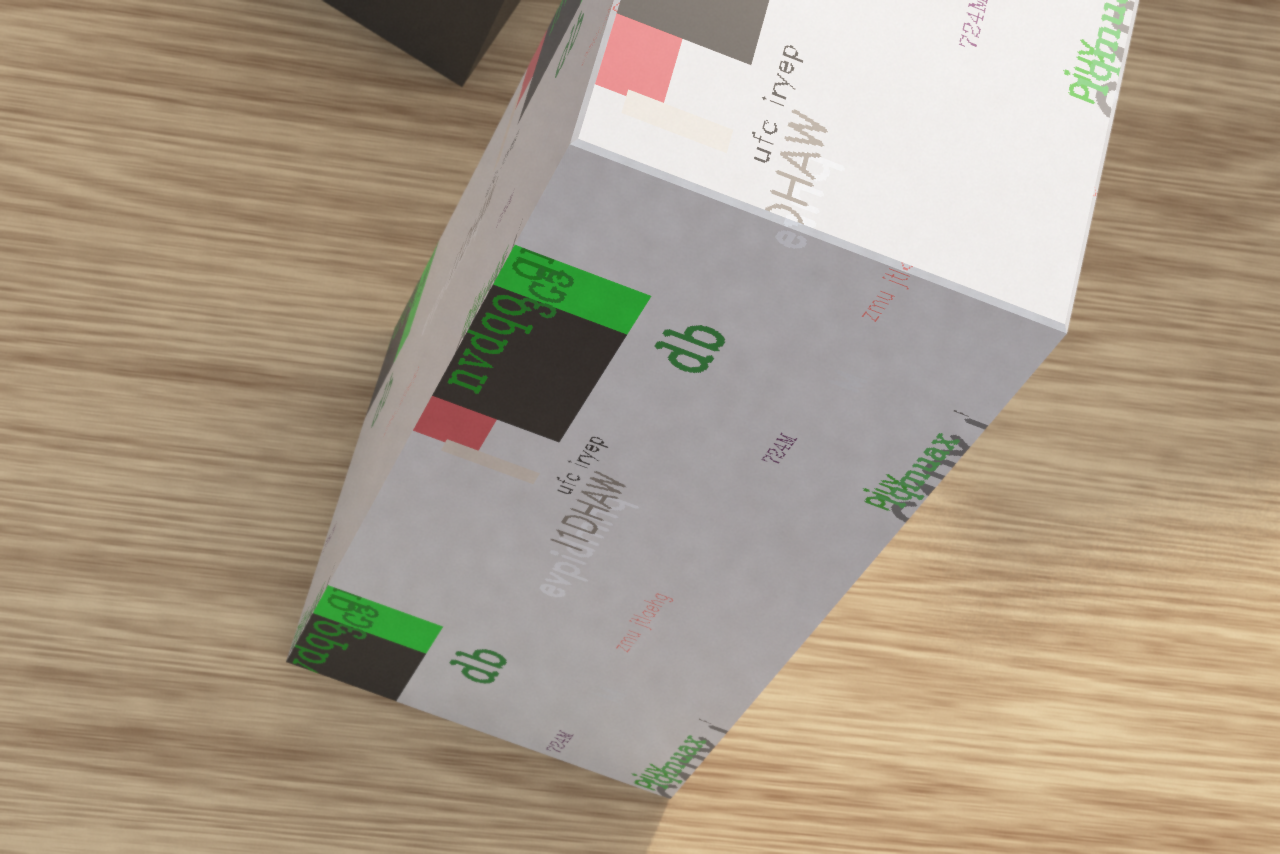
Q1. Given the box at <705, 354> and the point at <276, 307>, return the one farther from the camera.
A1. The point at <276, 307>

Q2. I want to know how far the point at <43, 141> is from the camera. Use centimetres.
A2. 70.1 cm

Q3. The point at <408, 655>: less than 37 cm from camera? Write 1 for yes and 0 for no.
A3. 0

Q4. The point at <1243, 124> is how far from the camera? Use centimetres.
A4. 78.6 cm

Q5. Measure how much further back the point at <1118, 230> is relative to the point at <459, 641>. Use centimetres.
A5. 12.0 cm

